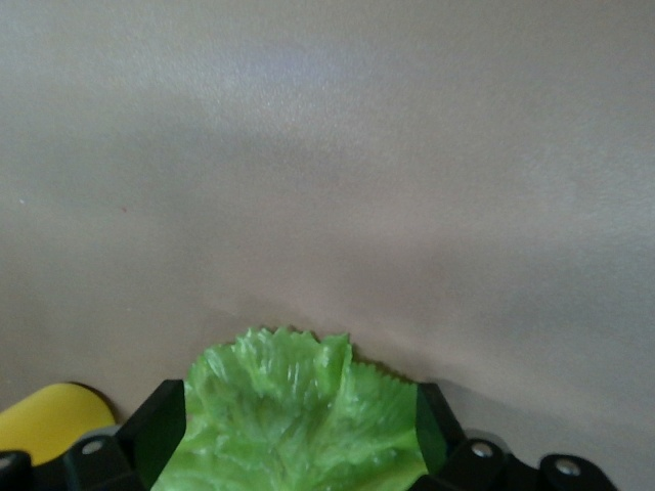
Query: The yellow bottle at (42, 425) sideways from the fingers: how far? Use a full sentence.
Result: Laterally, the yellow bottle at (42, 425) lies away from the gripper tips by 0.105 metres to the left.
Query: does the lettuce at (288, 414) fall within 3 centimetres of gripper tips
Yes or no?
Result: yes
